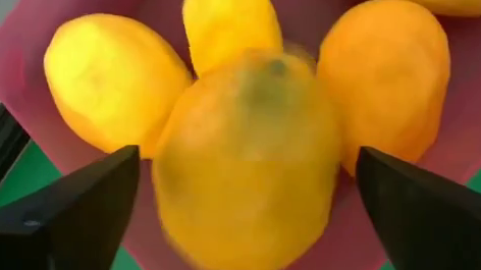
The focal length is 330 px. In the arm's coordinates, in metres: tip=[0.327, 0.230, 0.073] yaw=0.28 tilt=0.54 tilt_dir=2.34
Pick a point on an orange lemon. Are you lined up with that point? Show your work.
Orange lemon: at (249, 161)
Spot straight below the gripper: (251, 160)
Error right in the picture ~ 0.001 m
Error up in the picture ~ 0.000 m
Picture right, in the arm's axes = (cos(yaw), sin(yaw)) = (cos(0.28), sin(0.28)) = (0.961, 0.276)
Picture up, in the arm's axes = (-sin(yaw), cos(yaw)) = (-0.276, 0.961)
Move = error right * picture right + error up * picture up = 0.001 * (0.961, 0.276) + 0.000 * (-0.276, 0.961) = (0.001, 0.000) m
Goal = tip + move = (0.327, 0.230) + (0.001, 0.000) = (0.328, 0.230) m
Distance to move = sqrt(0.001**2 + 0.000**2) = 0.001 m
Lined up (within 0.02 m)? 0.001 < 0.02, so yes
